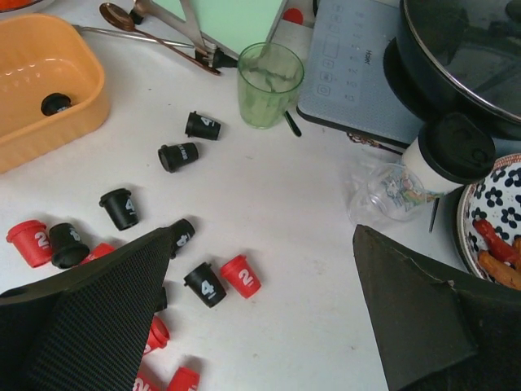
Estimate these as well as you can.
Q1. If paint floods the photo upward from the bottom, does the capsules @ (242, 276) stay clear of it longer than the black-lidded cup @ (444, 155)?
A1. no

Q2. If the photo is rotated 180 degrees, on which side of the capsules @ (242, 276) does the black-lidded cup @ (444, 155) appear, left or right?
A2. left

Q3. To set a sponge in the same half of the image as the black-lidded cup @ (444, 155), should the robot put it in the left or right half?
A3. right

